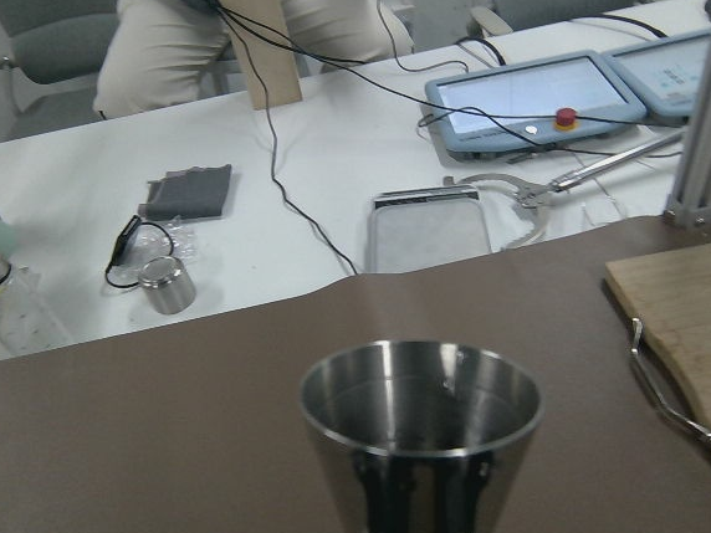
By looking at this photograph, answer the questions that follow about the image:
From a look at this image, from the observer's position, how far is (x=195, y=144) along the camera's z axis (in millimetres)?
1014

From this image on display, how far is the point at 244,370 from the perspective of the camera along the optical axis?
0.51 meters

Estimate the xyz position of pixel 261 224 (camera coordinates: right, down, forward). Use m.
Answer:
(-0.133, -0.060, 0.826)

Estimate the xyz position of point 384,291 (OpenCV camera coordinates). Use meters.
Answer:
(0.028, 0.024, 0.545)

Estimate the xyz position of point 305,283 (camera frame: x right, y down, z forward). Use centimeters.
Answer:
(-6.3, 2.2, 72.5)

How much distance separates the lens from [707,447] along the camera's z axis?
39.7 cm

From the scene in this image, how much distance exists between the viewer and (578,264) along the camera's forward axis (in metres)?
0.54

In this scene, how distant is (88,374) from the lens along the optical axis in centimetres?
53.1

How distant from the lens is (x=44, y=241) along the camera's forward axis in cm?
87.1

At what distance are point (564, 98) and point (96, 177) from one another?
0.77m

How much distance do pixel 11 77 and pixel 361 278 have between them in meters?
1.96

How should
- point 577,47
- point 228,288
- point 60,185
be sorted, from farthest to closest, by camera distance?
1. point 577,47
2. point 60,185
3. point 228,288

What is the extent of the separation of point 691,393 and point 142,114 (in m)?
1.04

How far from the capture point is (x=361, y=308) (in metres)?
0.53

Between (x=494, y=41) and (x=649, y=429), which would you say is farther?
(x=494, y=41)

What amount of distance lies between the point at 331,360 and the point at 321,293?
316 millimetres

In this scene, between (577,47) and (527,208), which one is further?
(577,47)

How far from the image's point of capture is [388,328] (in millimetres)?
516

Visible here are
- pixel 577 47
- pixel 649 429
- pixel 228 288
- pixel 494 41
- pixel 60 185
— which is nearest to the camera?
pixel 649 429

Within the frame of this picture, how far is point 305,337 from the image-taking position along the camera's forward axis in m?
0.53

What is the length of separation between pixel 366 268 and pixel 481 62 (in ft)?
1.86

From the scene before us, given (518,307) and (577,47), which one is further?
(577,47)

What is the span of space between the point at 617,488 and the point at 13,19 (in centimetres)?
223.2
